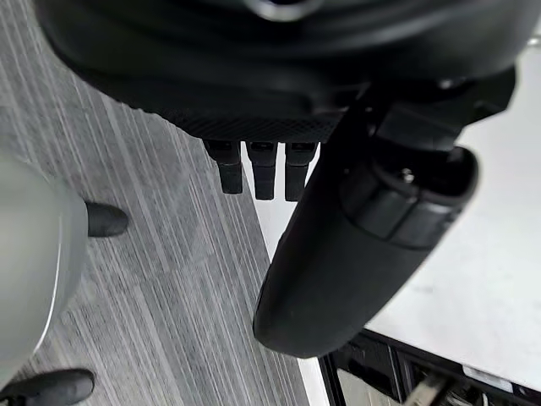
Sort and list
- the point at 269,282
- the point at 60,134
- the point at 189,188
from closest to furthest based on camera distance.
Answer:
the point at 269,282
the point at 60,134
the point at 189,188

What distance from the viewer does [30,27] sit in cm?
45.6

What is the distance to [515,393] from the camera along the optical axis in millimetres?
325

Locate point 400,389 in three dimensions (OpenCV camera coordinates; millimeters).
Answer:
(225, 333, 485)

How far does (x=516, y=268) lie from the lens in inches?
11.27

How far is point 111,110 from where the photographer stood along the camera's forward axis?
53.1 centimetres

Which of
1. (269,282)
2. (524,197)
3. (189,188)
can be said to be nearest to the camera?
(269,282)

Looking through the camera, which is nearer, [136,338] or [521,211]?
[521,211]

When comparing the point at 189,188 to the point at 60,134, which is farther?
the point at 189,188

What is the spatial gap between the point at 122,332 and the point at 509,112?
0.72 metres

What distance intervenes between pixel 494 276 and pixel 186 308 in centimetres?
59.6

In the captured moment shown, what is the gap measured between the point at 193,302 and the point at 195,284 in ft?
0.14

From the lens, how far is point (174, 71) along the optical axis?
4.6 centimetres

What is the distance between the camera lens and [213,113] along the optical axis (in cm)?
6.2

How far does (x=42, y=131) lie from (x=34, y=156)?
0.166ft

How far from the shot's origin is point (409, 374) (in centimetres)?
45.7

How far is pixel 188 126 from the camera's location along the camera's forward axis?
76 mm

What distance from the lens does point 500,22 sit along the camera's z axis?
39 mm

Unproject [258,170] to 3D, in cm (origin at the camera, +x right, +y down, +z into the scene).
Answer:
(-1.5, -2.8, 15.3)

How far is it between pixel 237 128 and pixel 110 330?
620mm

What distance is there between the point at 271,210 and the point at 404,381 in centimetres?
45.7

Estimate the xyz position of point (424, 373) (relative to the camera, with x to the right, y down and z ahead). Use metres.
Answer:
(0.240, 0.267, 0.429)

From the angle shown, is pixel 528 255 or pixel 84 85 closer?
pixel 528 255
